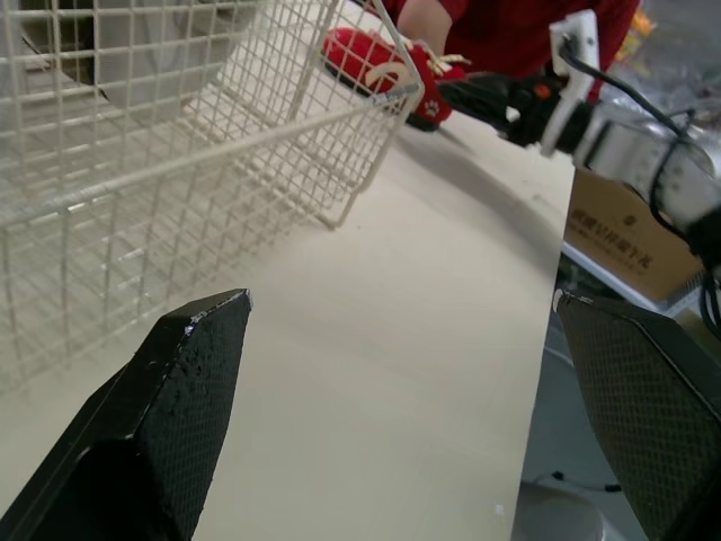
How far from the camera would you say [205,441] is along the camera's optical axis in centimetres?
7.5

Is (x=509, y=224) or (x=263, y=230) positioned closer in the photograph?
(x=263, y=230)

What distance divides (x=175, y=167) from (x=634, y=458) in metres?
0.140

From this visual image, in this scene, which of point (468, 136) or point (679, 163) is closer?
point (679, 163)

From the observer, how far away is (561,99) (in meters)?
0.372

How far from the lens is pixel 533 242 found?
0.390m

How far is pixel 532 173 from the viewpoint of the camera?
1.672ft

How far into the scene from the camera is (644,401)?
2.76 inches

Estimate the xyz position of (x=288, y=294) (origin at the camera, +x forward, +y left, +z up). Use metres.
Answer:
(0.237, 0.040, -0.014)

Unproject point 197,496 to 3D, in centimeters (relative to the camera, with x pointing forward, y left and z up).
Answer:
(7.1, 2.7, -3.7)

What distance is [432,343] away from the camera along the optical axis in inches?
10.07

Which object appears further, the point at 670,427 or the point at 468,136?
the point at 468,136

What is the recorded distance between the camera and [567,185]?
530 millimetres

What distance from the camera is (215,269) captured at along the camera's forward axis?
0.740 feet

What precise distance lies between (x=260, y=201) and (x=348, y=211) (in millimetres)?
59

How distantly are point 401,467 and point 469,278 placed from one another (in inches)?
6.15

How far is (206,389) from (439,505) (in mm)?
152
